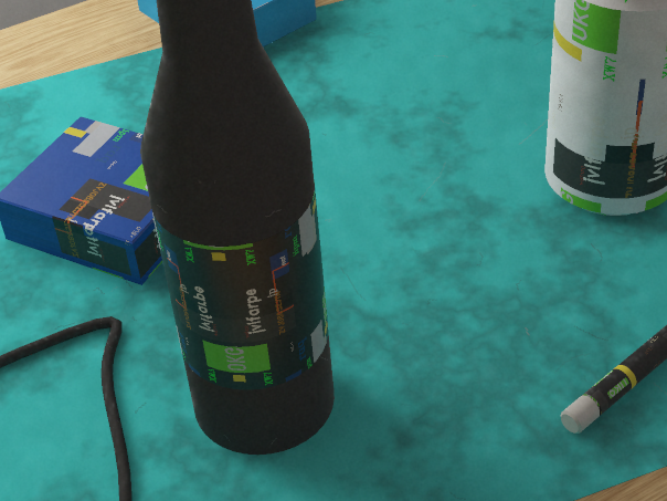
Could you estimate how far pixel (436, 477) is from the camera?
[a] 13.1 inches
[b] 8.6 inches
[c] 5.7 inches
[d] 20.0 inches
d
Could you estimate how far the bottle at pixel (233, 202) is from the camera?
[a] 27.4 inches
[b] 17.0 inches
b
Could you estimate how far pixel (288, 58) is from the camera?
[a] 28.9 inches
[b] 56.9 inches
a
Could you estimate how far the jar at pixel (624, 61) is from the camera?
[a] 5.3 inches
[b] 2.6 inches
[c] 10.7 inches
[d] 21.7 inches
d
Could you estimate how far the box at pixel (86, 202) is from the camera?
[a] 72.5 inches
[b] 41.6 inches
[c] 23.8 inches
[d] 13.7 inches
c
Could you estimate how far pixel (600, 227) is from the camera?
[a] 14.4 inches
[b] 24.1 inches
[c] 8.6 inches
b
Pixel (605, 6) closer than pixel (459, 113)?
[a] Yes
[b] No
a
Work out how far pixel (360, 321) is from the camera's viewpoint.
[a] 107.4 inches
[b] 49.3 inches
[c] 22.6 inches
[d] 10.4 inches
c
